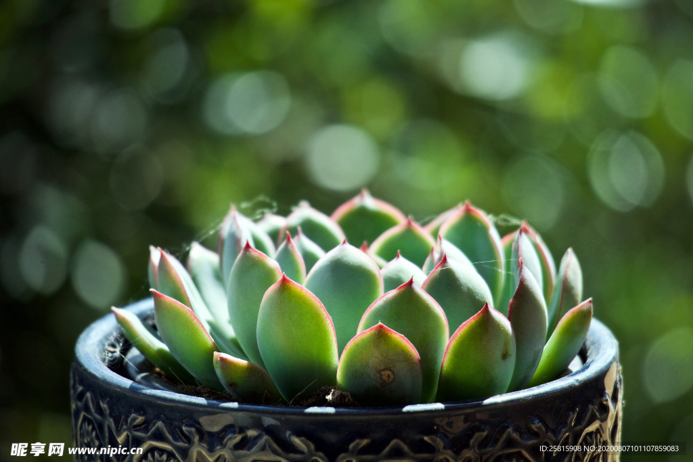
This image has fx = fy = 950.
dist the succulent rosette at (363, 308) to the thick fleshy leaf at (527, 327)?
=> They're about 0.036 m apart.
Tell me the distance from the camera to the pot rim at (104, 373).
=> Around 0.207 m.
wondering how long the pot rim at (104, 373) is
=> 0.115 m.
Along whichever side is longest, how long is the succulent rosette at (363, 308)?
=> Approximately 0.105 m.
